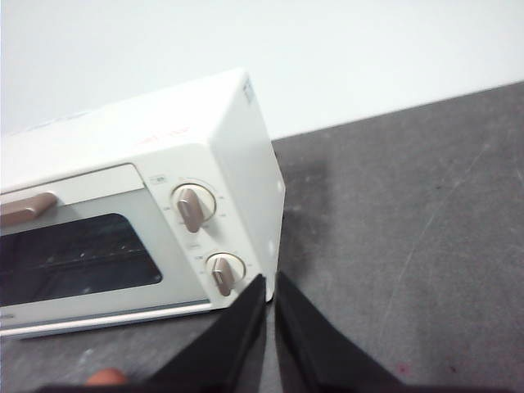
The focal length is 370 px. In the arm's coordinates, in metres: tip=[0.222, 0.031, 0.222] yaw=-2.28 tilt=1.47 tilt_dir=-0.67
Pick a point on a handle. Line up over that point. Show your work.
Handle: pixel (22, 210)
Where the gripper would land: below the picture
Offset right in the picture: about -0.200 m
Offset up in the picture: about 0.153 m
Picture right, in the arm's axes = (cos(yaw), sin(yaw)) = (cos(-2.28), sin(-2.28)) = (-0.651, -0.759)
Picture up, in the arm's axes = (-sin(yaw), cos(yaw)) = (0.759, -0.651)
Move = offset right * picture right + offset up * picture up = -0.200 * (-0.651, -0.759) + 0.153 * (0.759, -0.651) = (0.246, 0.052) m
Target = tip + move = (0.222, 0.031) + (0.246, 0.052) = (0.468, 0.083) m
Distance to move = sqrt(0.246^2 + 0.052^2) = 0.251 m
Lined up before the move (within 0.02 m)? 0.251 >= 0.02, so no
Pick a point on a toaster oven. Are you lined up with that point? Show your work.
Toaster oven: pixel (142, 202)
Where the gripper would land: below the picture
Offset right in the picture: about -0.121 m
Offset up in the picture: about 0.174 m
Picture right, in the arm's axes = (cos(yaw), sin(yaw)) = (cos(-2.28), sin(-2.28)) = (-0.651, -0.759)
Picture up, in the arm's axes = (-sin(yaw), cos(yaw)) = (0.759, -0.651)
Move = offset right * picture right + offset up * picture up = -0.121 * (-0.651, -0.759) + 0.174 * (0.759, -0.651) = (0.211, -0.021) m
Target = tip + move = (0.222, 0.031) + (0.211, -0.021) = (0.433, 0.010) m
Distance to move = sqrt(0.211^2 + (-0.021)^2) = 0.212 m
Lined up (within 0.02 m)? 0.212 >= 0.02, so no
